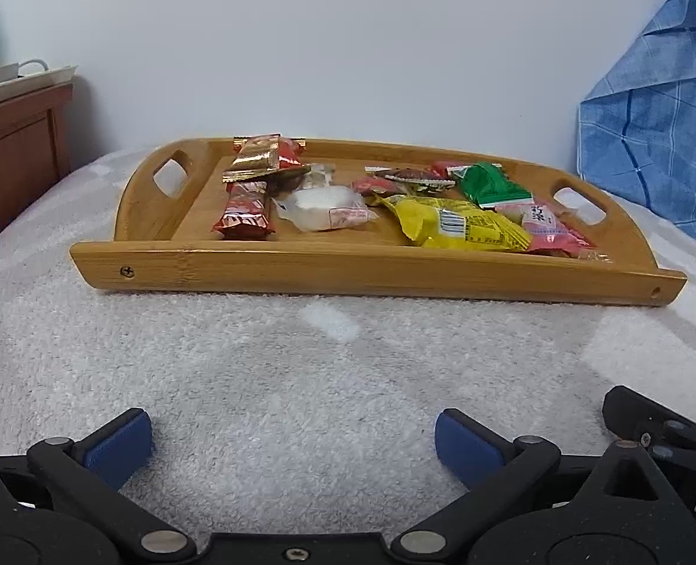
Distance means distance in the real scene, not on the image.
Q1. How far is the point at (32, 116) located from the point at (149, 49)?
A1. Around 21.7 cm.

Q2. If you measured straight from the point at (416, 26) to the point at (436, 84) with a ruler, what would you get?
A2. Around 9.6 cm.

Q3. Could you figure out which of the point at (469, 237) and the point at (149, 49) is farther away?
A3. The point at (149, 49).

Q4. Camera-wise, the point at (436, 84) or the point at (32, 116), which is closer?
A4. The point at (32, 116).

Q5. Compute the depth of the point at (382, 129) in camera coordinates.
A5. Around 65.3 cm.

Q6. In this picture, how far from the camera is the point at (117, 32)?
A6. Around 51.1 cm.

